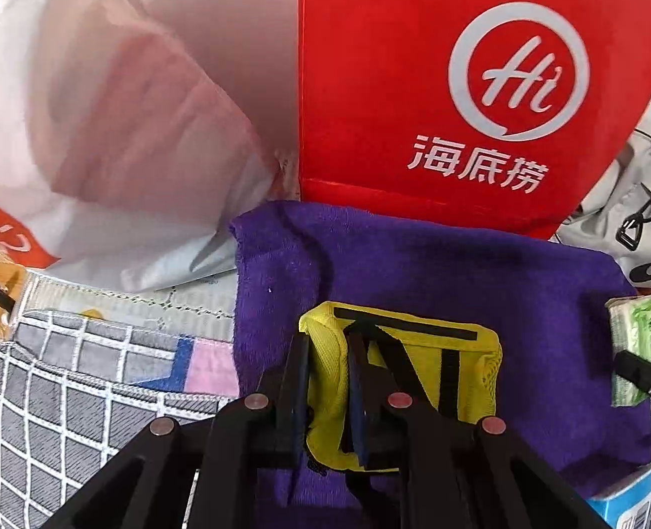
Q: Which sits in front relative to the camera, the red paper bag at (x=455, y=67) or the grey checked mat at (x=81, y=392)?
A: The red paper bag
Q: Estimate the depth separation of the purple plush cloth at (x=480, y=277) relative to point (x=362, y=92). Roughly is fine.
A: About 82 mm
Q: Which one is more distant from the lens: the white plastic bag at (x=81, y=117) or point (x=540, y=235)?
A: Point (x=540, y=235)
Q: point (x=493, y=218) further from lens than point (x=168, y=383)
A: Yes
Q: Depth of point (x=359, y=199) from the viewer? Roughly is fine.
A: About 204 mm
